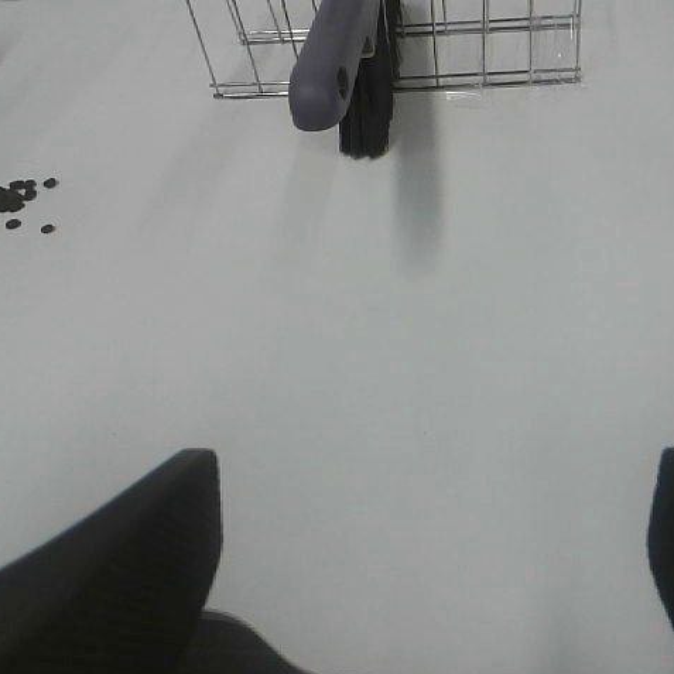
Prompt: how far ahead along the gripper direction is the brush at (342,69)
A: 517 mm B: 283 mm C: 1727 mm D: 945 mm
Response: B

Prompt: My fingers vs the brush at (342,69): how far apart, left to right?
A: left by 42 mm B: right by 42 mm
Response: A

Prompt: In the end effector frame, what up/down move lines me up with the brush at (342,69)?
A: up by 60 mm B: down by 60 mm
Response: A

